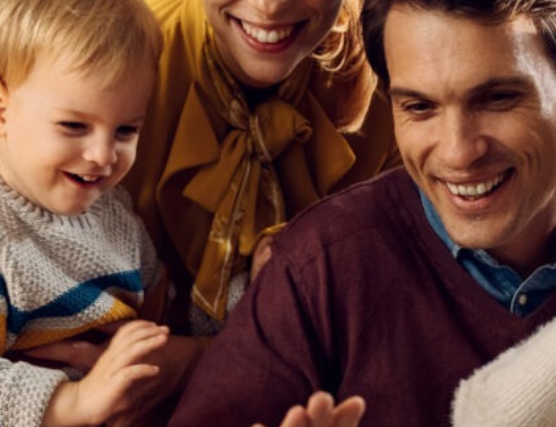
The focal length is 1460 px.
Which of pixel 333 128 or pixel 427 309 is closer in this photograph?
pixel 427 309

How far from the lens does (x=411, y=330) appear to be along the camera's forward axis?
5.13ft

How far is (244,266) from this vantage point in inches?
73.7

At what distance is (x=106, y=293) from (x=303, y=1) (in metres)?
0.43

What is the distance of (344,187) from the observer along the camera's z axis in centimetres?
196

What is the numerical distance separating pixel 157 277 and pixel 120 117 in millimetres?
277

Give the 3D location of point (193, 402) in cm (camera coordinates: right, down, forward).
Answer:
(-9, 21, 158)

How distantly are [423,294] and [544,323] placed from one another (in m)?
0.13

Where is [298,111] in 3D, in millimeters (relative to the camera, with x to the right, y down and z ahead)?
(27, -134, 1937)

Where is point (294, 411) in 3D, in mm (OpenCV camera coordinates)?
(13, 154, 1126)

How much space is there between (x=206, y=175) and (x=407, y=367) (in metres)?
0.43

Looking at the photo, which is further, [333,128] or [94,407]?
[333,128]

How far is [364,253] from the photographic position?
62.7 inches

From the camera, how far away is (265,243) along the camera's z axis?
1781mm

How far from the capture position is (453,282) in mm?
1570

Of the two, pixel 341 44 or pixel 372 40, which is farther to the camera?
pixel 341 44

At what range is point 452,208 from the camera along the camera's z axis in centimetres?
154

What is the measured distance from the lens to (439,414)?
1546mm

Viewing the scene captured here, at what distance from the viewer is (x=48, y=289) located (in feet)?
5.49

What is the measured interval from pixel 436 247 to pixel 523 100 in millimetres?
184

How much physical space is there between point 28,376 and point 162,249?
0.37 meters
